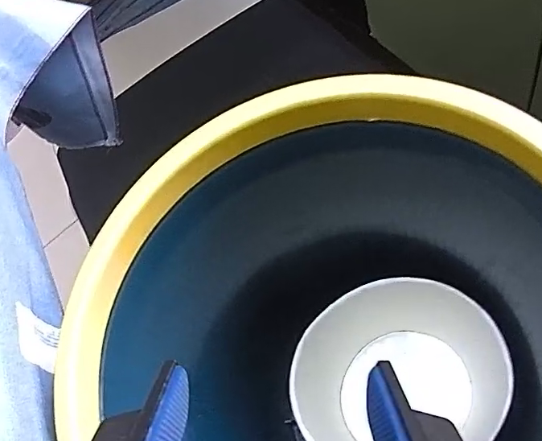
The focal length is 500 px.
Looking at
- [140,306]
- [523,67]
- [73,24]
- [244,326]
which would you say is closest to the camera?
[140,306]

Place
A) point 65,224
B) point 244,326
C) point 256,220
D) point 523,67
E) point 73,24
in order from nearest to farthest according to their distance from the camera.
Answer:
point 256,220 → point 244,326 → point 73,24 → point 523,67 → point 65,224

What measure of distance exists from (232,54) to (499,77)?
69.1 cm

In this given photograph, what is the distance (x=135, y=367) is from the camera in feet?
0.678

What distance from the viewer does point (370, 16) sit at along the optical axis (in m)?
0.902

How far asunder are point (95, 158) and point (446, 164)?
3.533 feet

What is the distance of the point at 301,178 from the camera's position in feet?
0.745

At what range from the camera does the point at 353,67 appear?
1020 millimetres

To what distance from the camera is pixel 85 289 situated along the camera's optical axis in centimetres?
19.4

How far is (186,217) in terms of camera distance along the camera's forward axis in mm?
218

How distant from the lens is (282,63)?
1.091m

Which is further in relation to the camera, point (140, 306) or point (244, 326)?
point (244, 326)

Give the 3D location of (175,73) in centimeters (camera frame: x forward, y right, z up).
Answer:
(118.8, -23.7, 36.9)

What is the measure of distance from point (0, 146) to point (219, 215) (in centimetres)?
15.4

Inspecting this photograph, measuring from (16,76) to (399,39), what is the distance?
2.350 ft

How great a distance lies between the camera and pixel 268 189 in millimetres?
228

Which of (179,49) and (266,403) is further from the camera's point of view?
(179,49)

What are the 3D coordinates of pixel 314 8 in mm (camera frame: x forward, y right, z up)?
(1136, 106, 521)

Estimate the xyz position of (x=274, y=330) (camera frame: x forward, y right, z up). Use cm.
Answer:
(27.8, 0.2, -6.3)

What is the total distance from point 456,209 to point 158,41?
4.068 ft

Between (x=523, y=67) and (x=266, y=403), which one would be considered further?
(x=523, y=67)

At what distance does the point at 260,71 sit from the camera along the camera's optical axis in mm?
1101

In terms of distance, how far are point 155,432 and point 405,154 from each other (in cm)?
15.8
